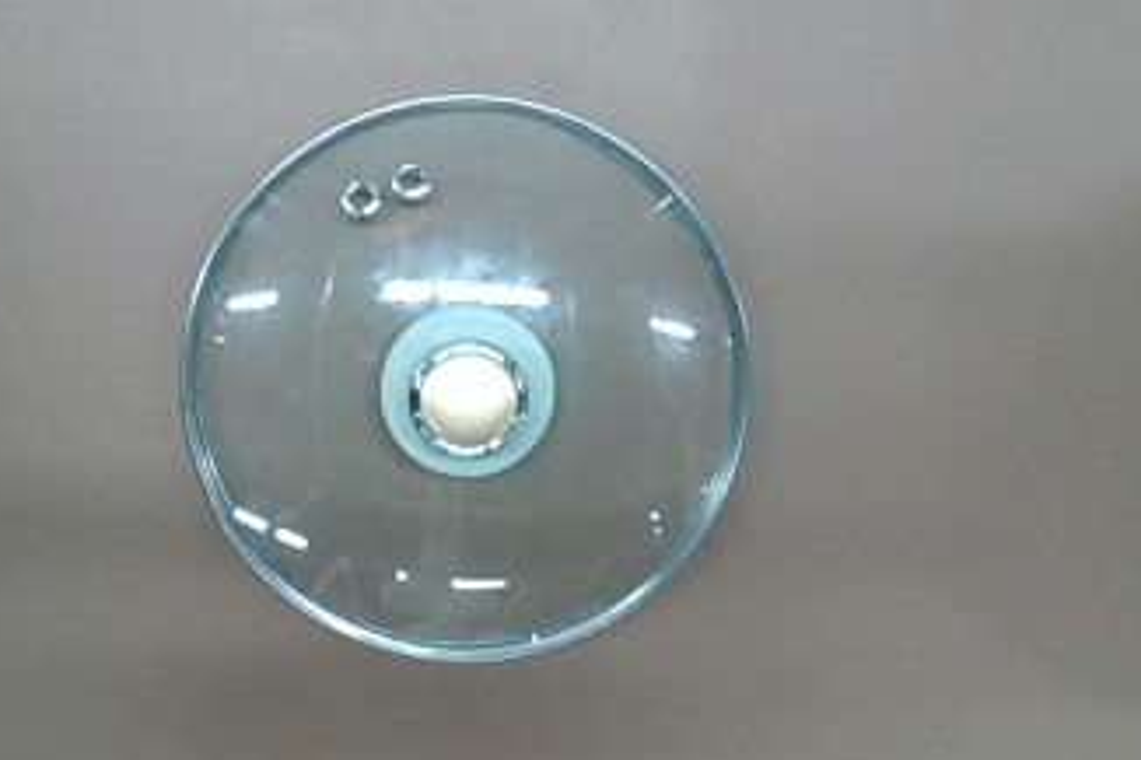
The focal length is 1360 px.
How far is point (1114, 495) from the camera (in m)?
0.594
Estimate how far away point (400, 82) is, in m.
0.558
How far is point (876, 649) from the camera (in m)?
0.600
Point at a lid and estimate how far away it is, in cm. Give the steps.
Position in the image: (467, 351)
Endpoints: (467, 99), (467, 660)
Size in the image = 660 - 99 = 561 px
True size ~ 23.9 cm
Distance from the camera = focal length * true size / size in the image = 1360 * 23.9 / 561 = 57.9 cm
